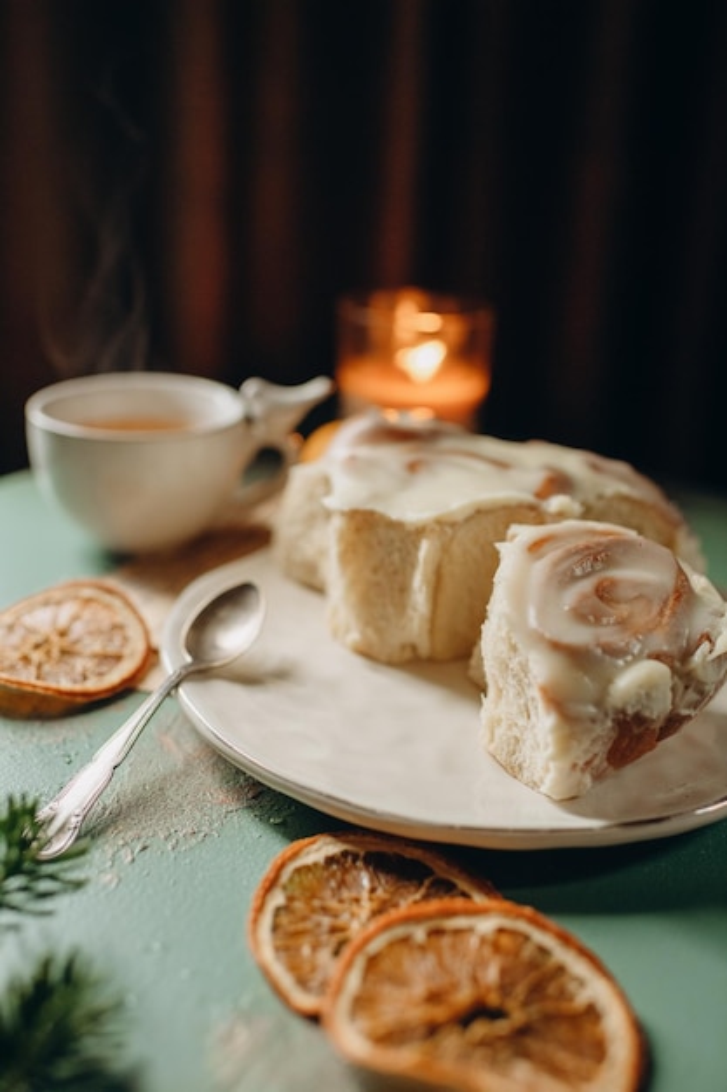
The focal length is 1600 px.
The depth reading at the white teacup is 60 centimeters.
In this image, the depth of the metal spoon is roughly 52 centimeters.
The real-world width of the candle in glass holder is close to 7 centimeters.
